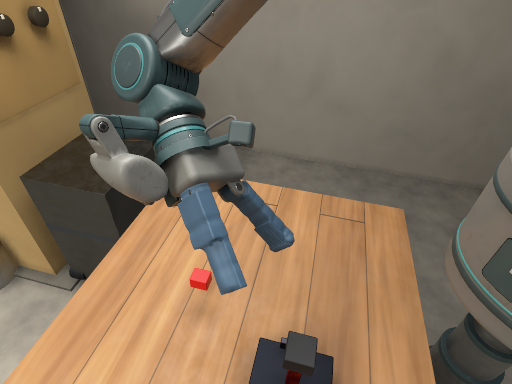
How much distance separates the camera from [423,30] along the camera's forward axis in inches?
69.18

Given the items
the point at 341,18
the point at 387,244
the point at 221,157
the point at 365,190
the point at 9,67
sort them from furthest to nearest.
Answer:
the point at 365,190 > the point at 341,18 > the point at 9,67 > the point at 387,244 > the point at 221,157

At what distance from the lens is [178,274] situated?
0.676 meters

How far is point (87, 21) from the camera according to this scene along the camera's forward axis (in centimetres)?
221.3

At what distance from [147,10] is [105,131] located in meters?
2.221

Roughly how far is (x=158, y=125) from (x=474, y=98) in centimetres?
221.7

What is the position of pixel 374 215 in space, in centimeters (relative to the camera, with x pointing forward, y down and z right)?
(84.8, 6.5, 32.8)

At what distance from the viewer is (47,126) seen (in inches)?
52.34

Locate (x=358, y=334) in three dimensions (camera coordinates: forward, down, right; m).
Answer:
(0.587, 0.273, 0.196)

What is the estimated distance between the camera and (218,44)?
316 millimetres

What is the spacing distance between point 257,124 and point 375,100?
33.84 inches

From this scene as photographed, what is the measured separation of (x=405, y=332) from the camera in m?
0.594

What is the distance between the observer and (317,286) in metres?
0.666

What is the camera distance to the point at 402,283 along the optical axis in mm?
680

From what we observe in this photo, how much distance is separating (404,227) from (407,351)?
34.1 cm

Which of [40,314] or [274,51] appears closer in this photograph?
[40,314]

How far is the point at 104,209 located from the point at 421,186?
2108 millimetres

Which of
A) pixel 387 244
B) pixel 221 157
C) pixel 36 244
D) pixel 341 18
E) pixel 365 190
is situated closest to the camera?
pixel 221 157

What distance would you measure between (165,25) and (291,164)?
214.0cm

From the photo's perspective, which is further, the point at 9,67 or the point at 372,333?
the point at 9,67

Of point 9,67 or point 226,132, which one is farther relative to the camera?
point 226,132

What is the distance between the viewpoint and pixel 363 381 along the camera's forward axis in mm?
524

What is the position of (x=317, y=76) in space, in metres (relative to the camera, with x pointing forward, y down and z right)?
(2.055, -0.774, 0.412)
